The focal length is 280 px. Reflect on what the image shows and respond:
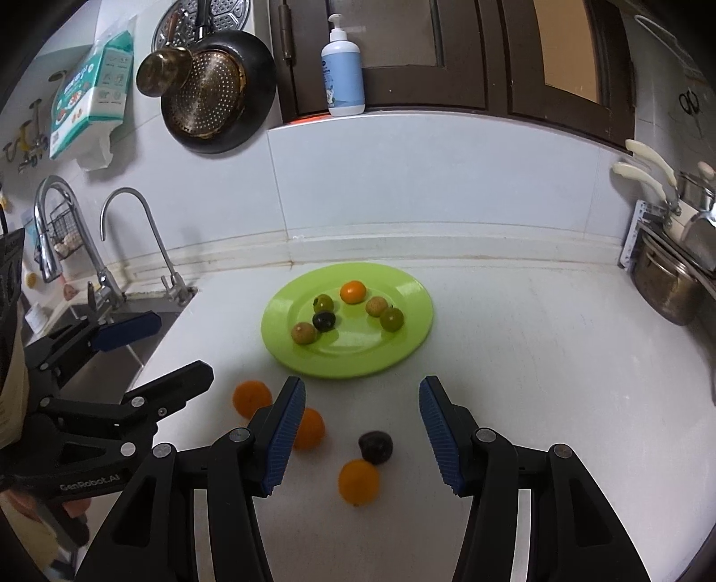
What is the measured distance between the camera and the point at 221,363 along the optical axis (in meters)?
0.308

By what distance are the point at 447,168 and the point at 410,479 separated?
1.340ft

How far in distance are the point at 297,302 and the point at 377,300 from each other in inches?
4.46

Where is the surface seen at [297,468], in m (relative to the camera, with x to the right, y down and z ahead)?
(-0.056, 0.140, 0.205)

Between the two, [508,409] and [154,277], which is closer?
[508,409]

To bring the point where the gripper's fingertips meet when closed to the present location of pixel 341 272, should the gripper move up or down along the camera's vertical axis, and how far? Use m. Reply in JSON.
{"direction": "up", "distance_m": 0.088}

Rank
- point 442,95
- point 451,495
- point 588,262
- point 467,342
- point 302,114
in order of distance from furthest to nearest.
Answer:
point 588,262 → point 302,114 → point 442,95 → point 467,342 → point 451,495

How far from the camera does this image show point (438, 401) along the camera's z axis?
0.096 m

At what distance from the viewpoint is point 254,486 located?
6.1cm

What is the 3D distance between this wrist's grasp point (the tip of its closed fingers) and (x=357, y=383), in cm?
15.1

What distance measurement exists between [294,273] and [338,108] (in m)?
0.282

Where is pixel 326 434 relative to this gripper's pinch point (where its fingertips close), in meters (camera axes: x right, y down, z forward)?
(-0.033, 0.080, 0.102)

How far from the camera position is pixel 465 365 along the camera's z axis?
0.278 m

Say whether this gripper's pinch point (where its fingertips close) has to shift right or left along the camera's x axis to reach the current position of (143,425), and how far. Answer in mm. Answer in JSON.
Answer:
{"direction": "left", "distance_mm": 94}

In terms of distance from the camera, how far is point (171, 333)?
1.186ft

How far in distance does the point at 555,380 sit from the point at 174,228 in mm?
686

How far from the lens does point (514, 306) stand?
0.343m

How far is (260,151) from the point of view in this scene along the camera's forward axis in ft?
1.209

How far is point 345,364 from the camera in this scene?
0.279 metres

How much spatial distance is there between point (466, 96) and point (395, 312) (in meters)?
0.387

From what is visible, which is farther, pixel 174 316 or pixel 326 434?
pixel 174 316

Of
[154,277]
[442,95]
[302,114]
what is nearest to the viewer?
[442,95]

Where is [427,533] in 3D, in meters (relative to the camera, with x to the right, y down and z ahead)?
(0.049, 0.172, 0.152)

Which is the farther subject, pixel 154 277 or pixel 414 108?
pixel 154 277

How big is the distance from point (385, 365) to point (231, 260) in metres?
0.384

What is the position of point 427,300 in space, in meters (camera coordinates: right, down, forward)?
(0.082, -0.009, 0.339)

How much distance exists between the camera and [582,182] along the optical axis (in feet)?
1.107
